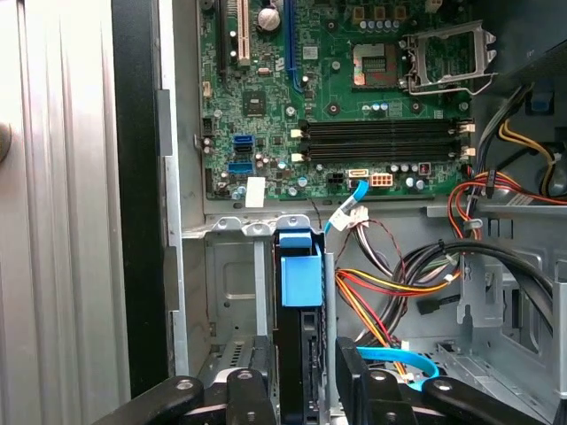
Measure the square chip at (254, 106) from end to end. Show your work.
Physical size ~ 2.2 cm
Opposite edges: (254, 91), (254, 116)
Size in pixels = 116 - 91 = 25 px
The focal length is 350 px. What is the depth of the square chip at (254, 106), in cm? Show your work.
Distance from the camera = focal length * physical size / size in pixels = 350 * 2.2 / 25 = 30.8 cm
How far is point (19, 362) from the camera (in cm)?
34.3
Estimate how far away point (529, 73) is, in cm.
27.4
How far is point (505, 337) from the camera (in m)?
0.279
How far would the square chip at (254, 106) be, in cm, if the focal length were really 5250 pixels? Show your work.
Distance from the camera = focal length * physical size / size in pixels = 5250 * 2.2 / 25 = 462.0 cm
